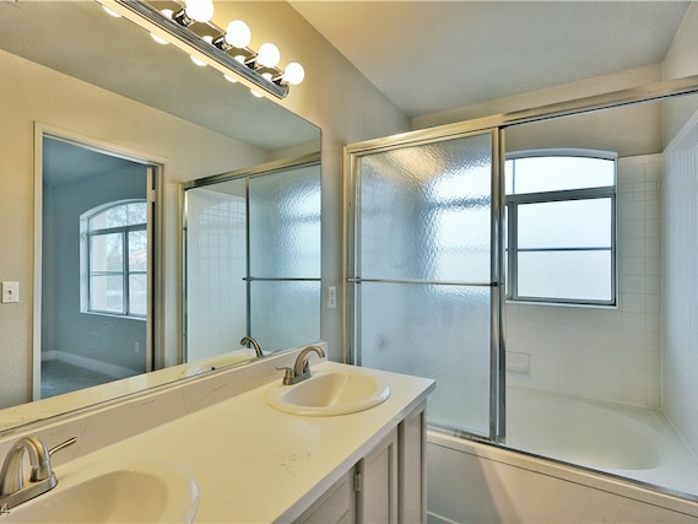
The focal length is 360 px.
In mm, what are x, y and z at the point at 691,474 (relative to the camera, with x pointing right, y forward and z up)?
(1472, 1605, -915)

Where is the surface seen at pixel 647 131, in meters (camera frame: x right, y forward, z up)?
(1.95, 2.43, 0.85)

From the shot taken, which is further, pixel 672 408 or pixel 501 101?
pixel 501 101

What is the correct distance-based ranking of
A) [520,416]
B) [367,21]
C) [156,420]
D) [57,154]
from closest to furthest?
[57,154] → [156,420] → [367,21] → [520,416]

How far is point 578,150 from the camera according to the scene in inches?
104

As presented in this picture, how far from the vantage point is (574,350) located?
8.70 ft

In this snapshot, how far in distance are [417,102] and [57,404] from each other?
272 centimetres

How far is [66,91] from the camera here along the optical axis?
34.4 inches

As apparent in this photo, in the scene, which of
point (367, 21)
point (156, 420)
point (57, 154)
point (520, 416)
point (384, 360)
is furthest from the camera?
point (520, 416)

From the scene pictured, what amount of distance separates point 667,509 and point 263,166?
2.09m

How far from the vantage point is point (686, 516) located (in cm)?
136

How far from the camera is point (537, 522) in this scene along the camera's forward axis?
1.60 meters

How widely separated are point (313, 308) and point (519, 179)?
2.07 m

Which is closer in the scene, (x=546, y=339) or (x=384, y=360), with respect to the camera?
(x=384, y=360)

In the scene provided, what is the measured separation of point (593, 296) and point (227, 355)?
8.52 feet

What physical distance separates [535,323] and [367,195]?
5.50 feet

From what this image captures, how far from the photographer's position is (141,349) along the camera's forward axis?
1.05 metres

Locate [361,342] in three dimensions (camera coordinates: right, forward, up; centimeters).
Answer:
(7, 214, -49)

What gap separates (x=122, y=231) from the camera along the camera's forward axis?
39.2 inches

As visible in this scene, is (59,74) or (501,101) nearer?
(59,74)

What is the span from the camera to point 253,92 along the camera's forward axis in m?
1.48

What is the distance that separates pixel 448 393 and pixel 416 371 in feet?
0.66

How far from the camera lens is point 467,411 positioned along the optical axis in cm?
186
